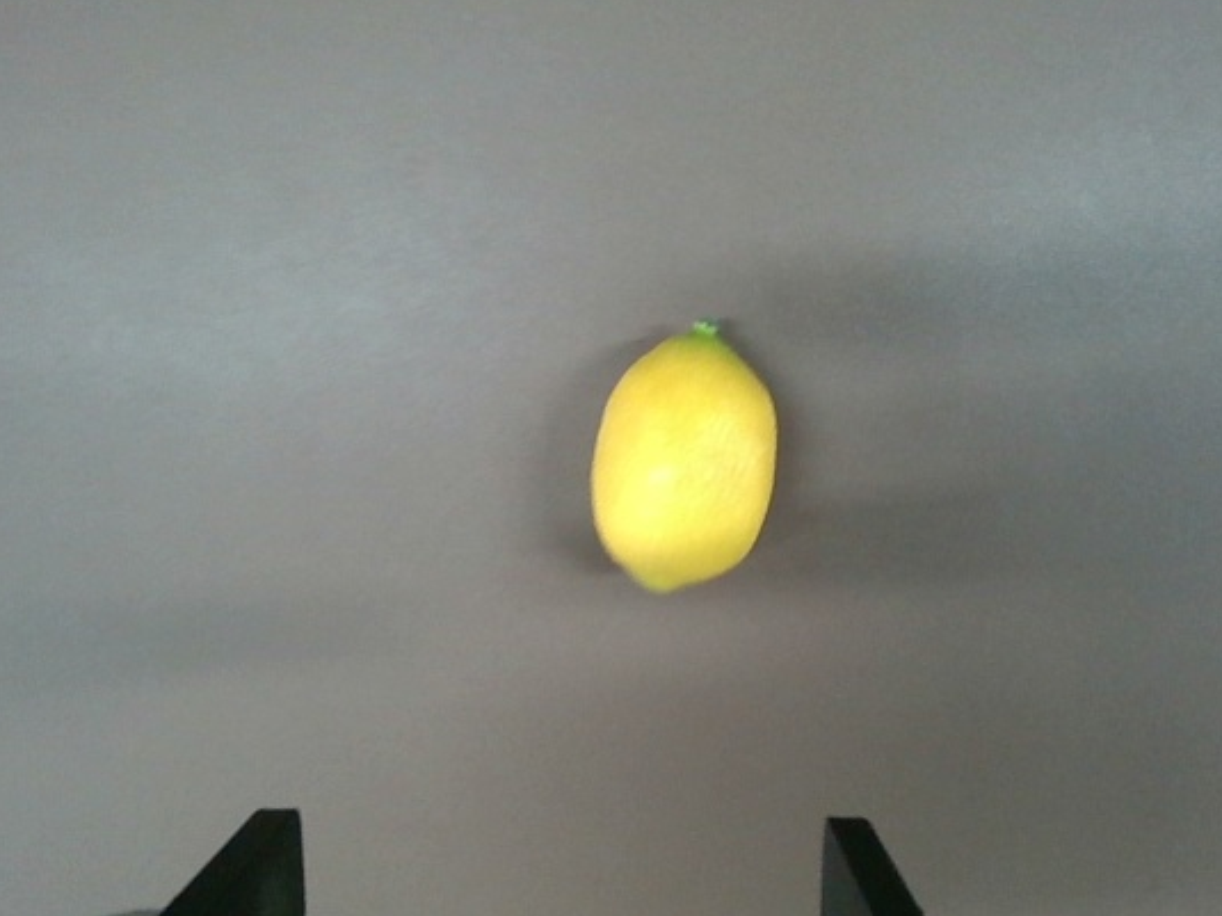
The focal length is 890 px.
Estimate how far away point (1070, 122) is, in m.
0.310
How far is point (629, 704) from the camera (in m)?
0.365
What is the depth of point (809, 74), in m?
0.306
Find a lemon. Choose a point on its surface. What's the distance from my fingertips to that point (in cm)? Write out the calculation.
Where the fingertips would meet: pixel (563, 860), depth ≈ 16.4 cm
Lemon: pixel (686, 437), depth ≈ 28.6 cm
Ahead = object depth − fingertip depth = 28.6 − 16.4 = 12.2 cm
Right of the fingertips ≈ 3.2 cm
Down from the fingertips ≈ -9.1 cm
Straight-line distance = √(ahead² + right² + down²) = √(12.2² + 3.2² + (-9.1)²) = 15.6 cm
